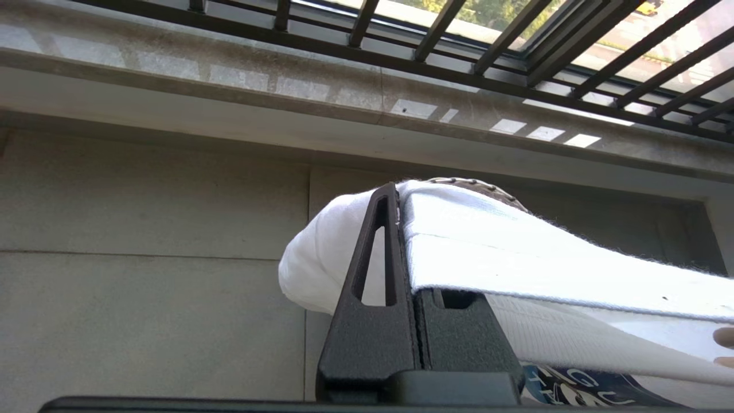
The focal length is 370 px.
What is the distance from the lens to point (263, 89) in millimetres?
667

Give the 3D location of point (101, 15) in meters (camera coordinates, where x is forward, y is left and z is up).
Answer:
(0.610, 0.438, 0.323)

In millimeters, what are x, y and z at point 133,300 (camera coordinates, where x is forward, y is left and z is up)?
(749, 473, -181)

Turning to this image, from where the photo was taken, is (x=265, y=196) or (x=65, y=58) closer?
(x=65, y=58)

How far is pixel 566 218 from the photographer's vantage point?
1.226 m

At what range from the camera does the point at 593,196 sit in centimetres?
126.8

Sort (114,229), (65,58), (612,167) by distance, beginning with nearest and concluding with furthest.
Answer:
(65,58), (114,229), (612,167)

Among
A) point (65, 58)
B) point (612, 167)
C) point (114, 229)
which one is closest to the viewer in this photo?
point (65, 58)

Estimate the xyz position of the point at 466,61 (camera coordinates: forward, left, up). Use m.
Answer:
(0.782, -0.208, 0.316)

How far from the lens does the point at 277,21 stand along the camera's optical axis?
0.639 meters

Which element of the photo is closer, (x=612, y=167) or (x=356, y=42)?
(x=356, y=42)

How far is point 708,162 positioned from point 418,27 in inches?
38.01

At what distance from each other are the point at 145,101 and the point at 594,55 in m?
0.964

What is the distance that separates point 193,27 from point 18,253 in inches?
21.77

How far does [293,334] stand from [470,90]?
675mm

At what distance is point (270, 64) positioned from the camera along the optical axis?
688mm

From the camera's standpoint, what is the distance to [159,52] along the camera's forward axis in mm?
624

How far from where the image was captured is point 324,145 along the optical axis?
871 mm

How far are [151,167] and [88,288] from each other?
28.5 cm

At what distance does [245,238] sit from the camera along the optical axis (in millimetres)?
863

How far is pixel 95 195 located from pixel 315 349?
1.896 feet

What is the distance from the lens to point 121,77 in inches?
23.93

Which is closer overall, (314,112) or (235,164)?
(314,112)
